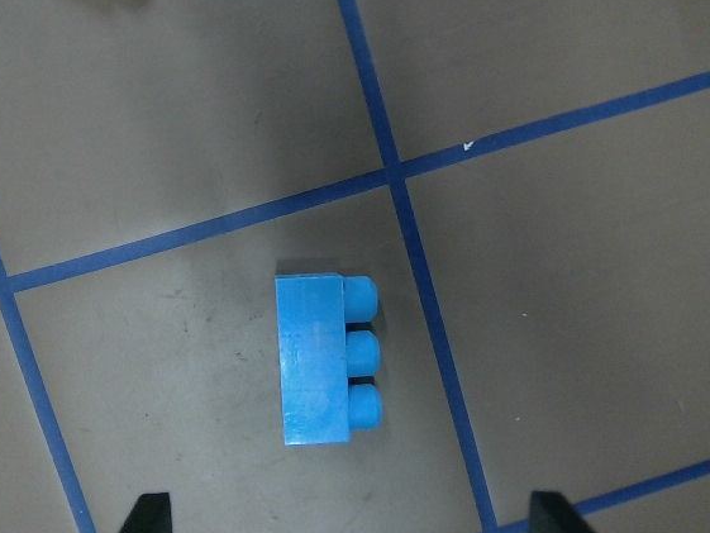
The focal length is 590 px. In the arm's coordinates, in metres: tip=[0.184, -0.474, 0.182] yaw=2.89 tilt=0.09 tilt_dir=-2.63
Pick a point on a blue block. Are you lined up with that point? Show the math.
Blue block: at (323, 356)
Where the gripper would land: (314, 380)
Offset right in the picture ≈ 0.006 m
Offset up in the picture ≈ 0.014 m
Picture right, in the arm's axes = (cos(yaw), sin(yaw)) = (cos(2.89), sin(2.89)) = (-0.969, 0.249)
Picture up, in the arm's axes = (-sin(yaw), cos(yaw)) = (-0.249, -0.969)
Move = offset right × picture right + offset up × picture up = 0.006 × (-0.969, 0.249) + 0.014 × (-0.249, -0.969) = (-0.009, -0.012) m
New position = tip + move = (0.184, -0.474) + (-0.009, -0.012) = (0.175, -0.486) m
Length of the move = √((-0.009)² + (-0.012)²) = 0.015 m
Lined up (within 0.02 m)? 0.015 < 0.02, so yes
